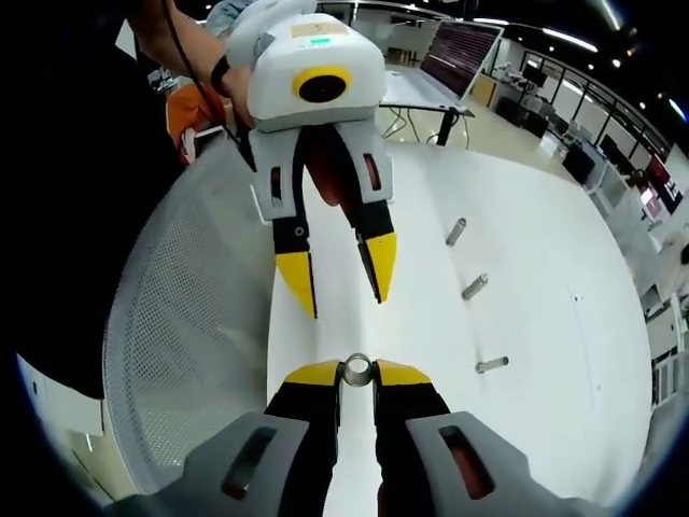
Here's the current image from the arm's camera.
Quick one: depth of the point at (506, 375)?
24.0 centimetres
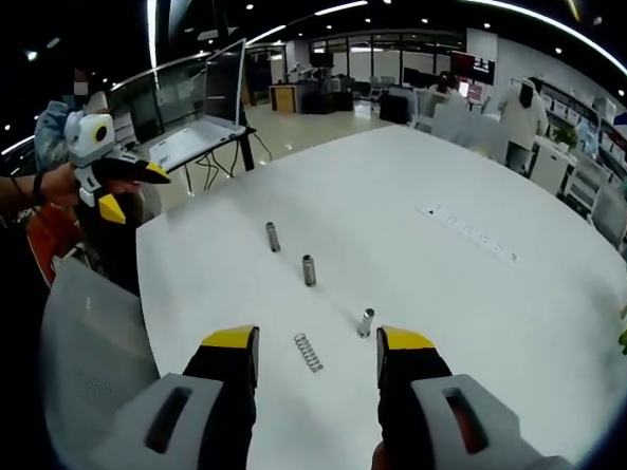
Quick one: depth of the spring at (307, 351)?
25.2 centimetres
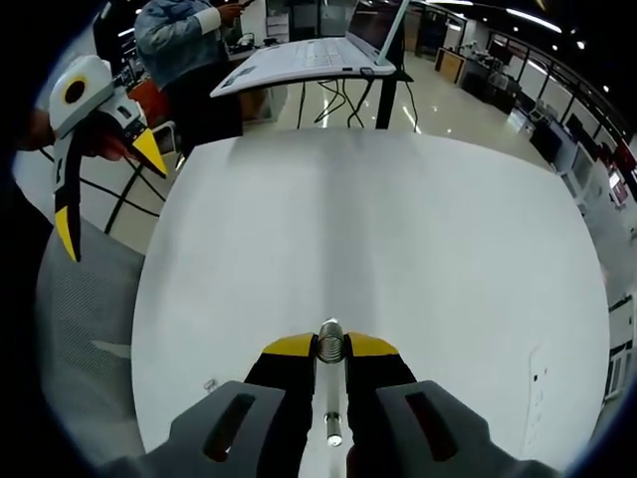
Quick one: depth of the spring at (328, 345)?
10.9 centimetres
